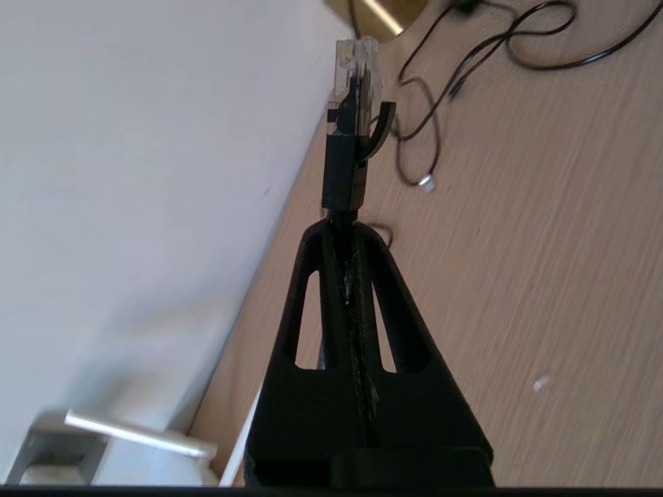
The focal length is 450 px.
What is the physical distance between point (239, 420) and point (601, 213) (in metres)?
0.41

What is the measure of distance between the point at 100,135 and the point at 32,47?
0.314ft

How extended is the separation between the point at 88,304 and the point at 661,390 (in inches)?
19.36

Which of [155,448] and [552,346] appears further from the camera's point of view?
[155,448]

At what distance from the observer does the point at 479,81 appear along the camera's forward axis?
1.463 ft

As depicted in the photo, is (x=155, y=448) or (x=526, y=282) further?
(x=155, y=448)

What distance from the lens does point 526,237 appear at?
0.36 metres

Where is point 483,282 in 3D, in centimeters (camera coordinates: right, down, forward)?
(12.0, 2.7, 36.8)

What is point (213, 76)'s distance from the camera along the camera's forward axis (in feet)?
1.67

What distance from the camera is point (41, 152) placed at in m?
0.42

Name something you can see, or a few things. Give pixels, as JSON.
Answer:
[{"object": "thick black ethernet cable", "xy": [344, 162]}]

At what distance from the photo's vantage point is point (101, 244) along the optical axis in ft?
1.52

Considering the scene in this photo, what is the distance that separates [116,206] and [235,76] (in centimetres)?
20.4

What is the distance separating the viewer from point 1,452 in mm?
434

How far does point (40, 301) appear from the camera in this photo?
436 millimetres

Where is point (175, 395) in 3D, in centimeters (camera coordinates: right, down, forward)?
(-19.4, 18.3, 54.3)

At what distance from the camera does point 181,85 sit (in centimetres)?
49.0
